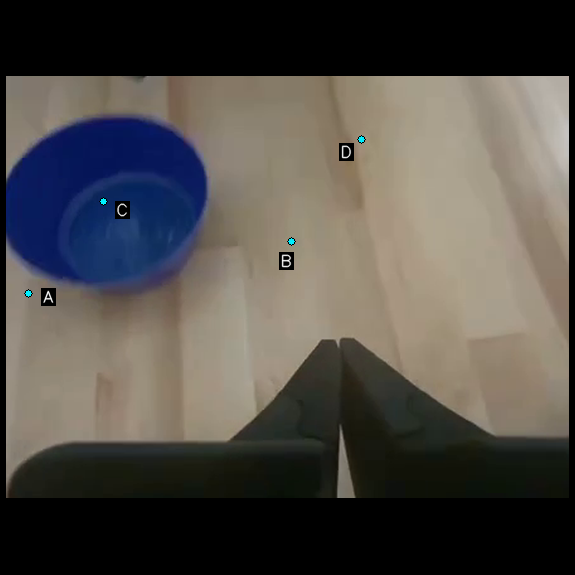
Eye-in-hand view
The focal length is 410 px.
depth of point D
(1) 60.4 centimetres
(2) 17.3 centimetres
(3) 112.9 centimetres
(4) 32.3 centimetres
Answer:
4
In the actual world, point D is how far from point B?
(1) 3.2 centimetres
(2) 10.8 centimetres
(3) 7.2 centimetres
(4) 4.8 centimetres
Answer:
2
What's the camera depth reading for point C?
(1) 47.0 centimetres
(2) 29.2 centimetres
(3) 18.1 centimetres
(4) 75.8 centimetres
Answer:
2
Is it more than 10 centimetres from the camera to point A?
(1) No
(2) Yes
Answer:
2
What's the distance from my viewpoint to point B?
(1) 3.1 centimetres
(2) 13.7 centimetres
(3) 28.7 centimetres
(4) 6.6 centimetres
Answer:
3
